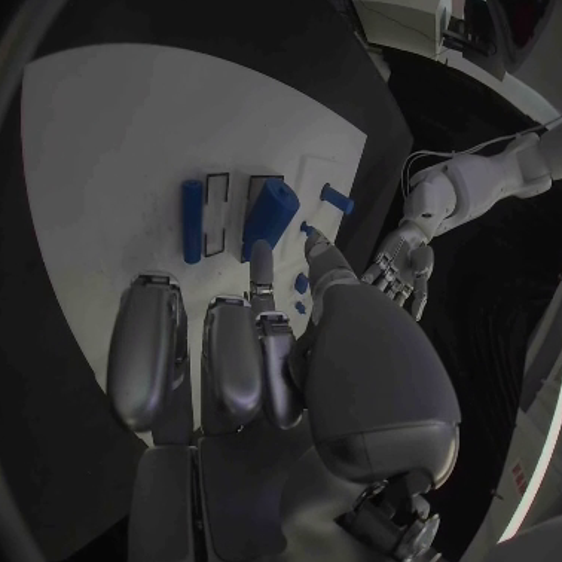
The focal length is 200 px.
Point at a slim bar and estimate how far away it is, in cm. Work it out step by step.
Pixel: (189, 219)
Endpoints: (192, 180), (192, 263)
Size in the image = 263 − 180 = 83 px
Actual size ≈ 5.3 cm
Depth = focal length × actual size ÷ size in the image = 200 × 5.3 ÷ 83 = 12.8 cm
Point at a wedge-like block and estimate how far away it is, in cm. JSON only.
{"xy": [268, 213], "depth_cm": 16.1}
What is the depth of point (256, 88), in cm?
12.5
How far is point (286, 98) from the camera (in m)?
0.150
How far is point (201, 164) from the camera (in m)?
0.125
